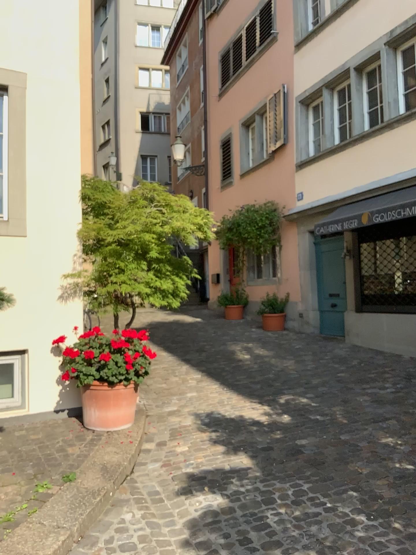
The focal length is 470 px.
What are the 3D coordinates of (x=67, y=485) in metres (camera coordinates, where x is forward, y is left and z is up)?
(2.87, 0.87, -1.29)

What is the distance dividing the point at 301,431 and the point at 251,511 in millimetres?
1371

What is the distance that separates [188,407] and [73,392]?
1.17 m

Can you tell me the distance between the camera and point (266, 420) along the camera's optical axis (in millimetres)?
4305

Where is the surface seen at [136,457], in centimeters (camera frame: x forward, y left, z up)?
(351, 55, -137)

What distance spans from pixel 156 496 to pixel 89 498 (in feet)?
1.43

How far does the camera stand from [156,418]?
176 inches

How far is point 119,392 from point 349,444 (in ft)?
6.29

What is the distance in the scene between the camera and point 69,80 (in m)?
4.51

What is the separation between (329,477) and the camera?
312 centimetres

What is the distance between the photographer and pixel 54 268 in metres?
4.40

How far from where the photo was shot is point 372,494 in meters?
2.88

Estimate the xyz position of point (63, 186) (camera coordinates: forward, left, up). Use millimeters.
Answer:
(4449, 1396, 854)

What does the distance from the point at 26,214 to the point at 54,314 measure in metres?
0.96

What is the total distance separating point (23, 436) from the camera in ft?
12.2

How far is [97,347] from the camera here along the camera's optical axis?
4.03 meters

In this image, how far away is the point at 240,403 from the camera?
4.91 metres

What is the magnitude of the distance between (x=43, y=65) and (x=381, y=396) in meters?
4.76
